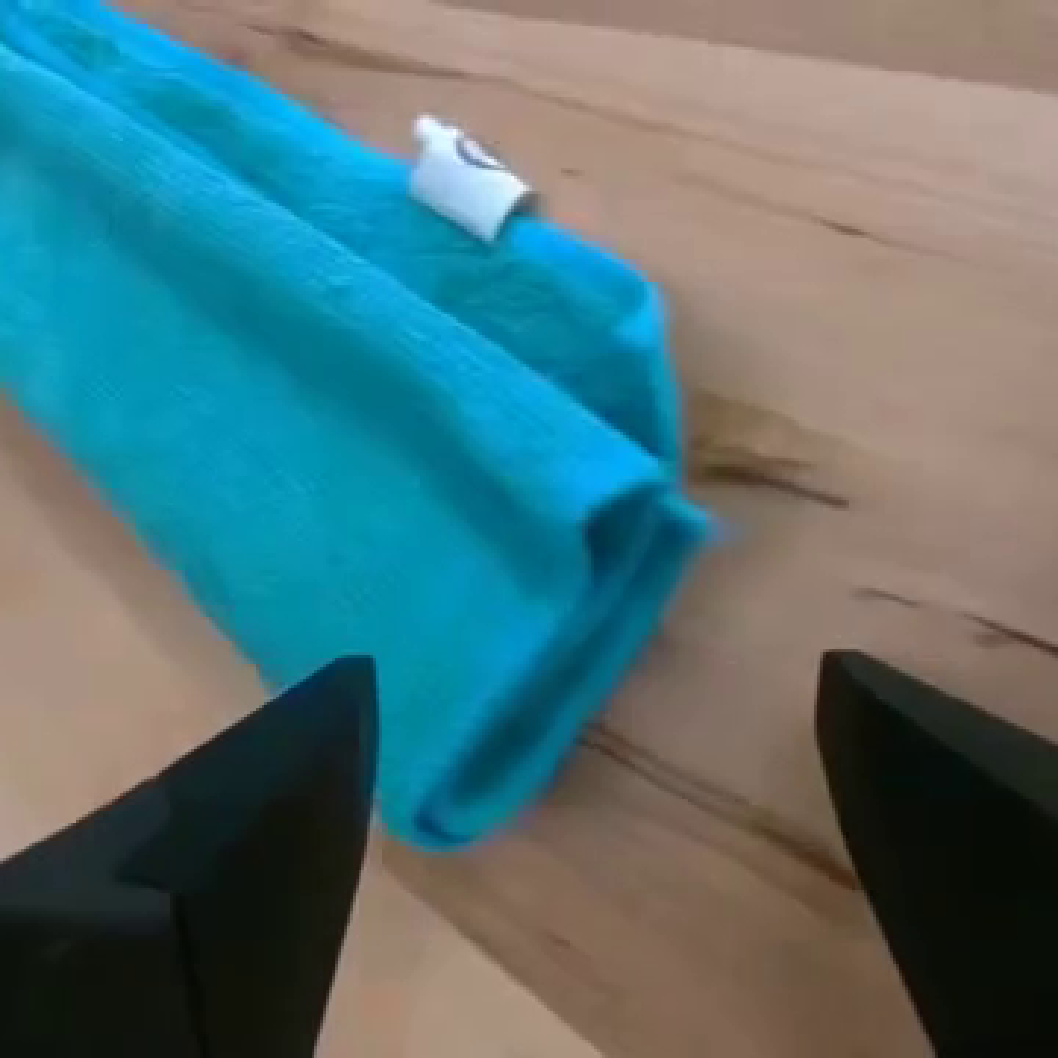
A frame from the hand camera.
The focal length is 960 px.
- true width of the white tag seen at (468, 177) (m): 0.012
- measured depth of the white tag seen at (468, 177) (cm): 14.7
